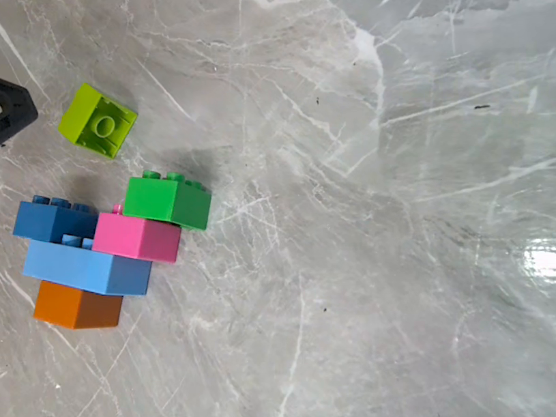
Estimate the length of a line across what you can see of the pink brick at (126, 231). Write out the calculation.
Physical size ≈ 4.3 cm
Endpoints: (96, 225), (179, 243)
Apparent size = √((179 − 96)² + (243 − 225)²) = 85 px
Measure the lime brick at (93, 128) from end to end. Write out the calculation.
Physical size ≈ 3.2 cm
Endpoints: (82, 147), (110, 99)
Apparent size = √((110 − 82)² + (147 − 99)²) = 56 px
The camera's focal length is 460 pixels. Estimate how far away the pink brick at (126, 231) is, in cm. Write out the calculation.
Distance from the camera = focal length × physical size / apparent size = 460 × 4.3 / 85 = 23.3 cm
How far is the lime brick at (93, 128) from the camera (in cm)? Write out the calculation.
Distance from the camera = focal length × physical size / apparent size = 460 × 3.2 / 56 = 26.3 cm
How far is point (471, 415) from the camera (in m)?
0.18
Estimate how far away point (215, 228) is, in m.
0.25
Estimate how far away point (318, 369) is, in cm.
21.3
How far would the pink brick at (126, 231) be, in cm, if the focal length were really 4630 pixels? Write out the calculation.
Distance from the camera = focal length × physical size / apparent size = 4630 × 4.3 / 85 = 234.2 cm
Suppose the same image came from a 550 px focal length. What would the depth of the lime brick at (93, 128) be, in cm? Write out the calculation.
Distance from the camera = focal length × physical size / apparent size = 550 × 3.2 / 56 = 31.4 cm
